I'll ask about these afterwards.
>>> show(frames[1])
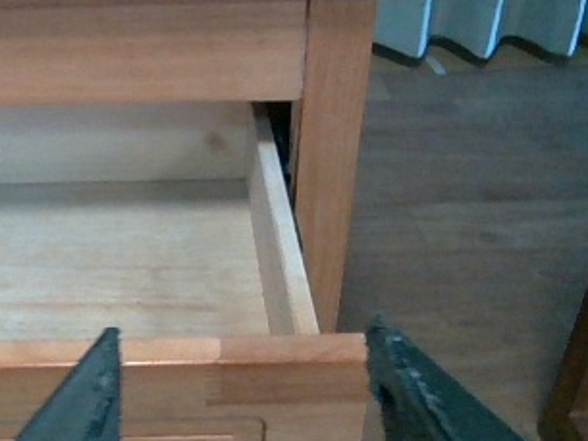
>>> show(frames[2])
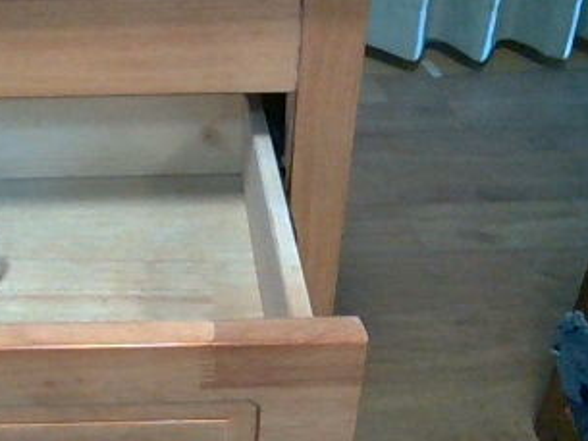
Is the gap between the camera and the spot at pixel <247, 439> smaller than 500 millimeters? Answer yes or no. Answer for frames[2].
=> yes
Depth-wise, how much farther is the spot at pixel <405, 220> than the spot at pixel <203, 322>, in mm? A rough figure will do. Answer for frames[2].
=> 801 millimeters
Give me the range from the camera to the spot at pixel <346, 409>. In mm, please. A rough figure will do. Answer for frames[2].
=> 307 millimeters
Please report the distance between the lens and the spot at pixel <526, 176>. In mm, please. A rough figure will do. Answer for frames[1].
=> 1217 millimeters
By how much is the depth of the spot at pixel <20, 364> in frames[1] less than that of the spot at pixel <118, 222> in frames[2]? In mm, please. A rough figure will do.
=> 240 millimeters
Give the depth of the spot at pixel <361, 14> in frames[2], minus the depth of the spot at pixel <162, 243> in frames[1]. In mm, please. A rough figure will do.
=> -79 millimeters
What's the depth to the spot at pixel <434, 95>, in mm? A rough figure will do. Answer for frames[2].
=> 1469 millimeters
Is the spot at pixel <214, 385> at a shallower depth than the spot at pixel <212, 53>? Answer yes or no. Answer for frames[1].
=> yes
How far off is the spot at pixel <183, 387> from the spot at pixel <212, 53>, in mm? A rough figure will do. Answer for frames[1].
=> 205 millimeters
